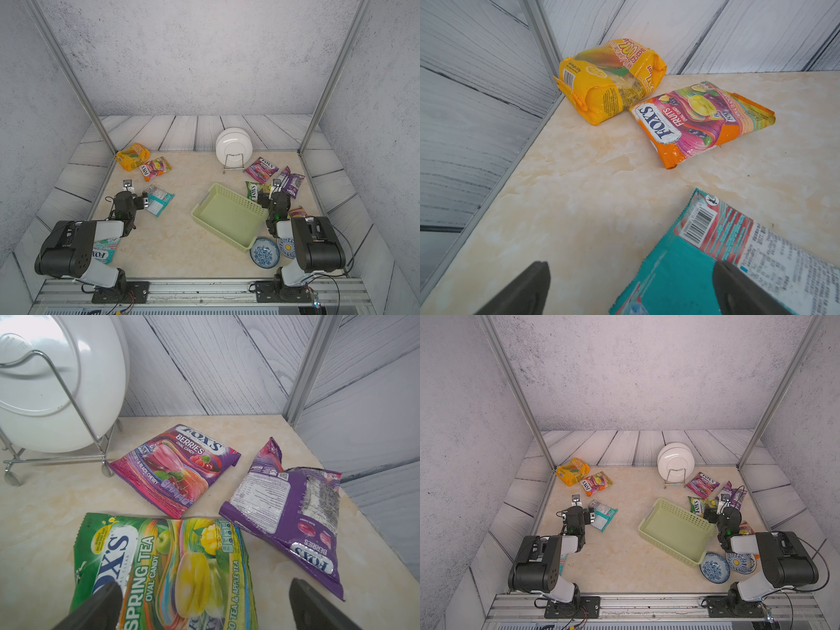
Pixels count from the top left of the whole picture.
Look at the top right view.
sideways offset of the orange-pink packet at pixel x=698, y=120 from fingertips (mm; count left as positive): -96
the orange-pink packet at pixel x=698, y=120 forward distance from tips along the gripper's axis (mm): 171
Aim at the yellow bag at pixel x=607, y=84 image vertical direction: up
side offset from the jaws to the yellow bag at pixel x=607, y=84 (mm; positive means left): 26
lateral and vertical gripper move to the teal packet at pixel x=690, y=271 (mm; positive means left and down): (-50, 43)
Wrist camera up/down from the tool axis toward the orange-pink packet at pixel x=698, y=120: up
